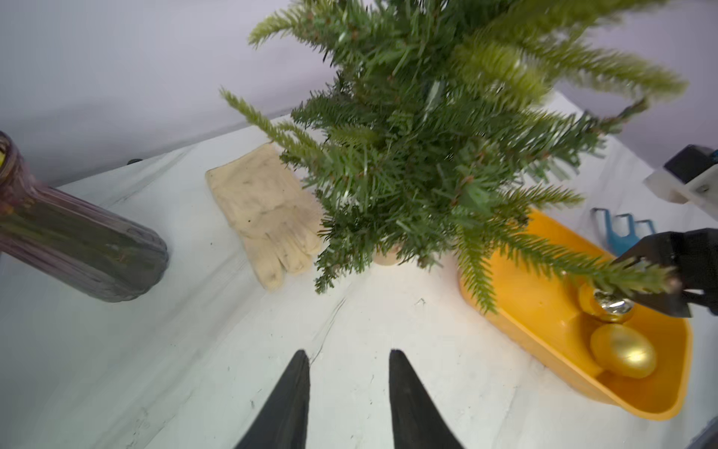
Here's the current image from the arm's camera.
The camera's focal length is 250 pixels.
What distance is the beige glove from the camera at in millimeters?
425 mm
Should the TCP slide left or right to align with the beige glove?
left
